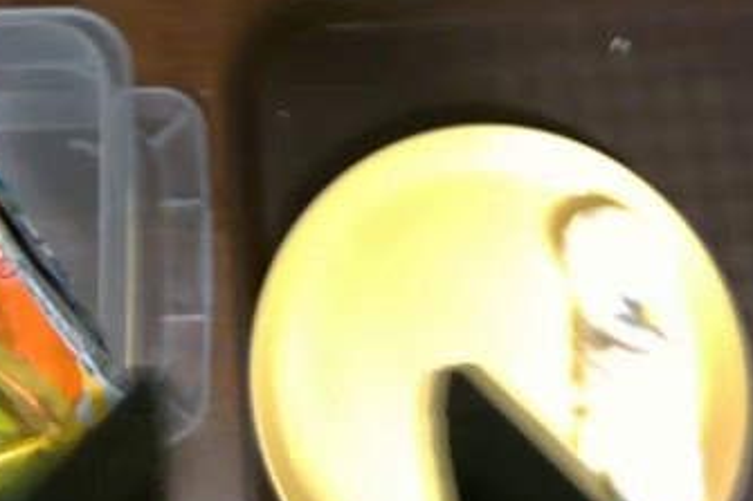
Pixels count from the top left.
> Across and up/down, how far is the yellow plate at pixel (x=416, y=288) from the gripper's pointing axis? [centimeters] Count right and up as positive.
(4.8, -10.5)
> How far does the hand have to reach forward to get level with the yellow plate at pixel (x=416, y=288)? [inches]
6.4
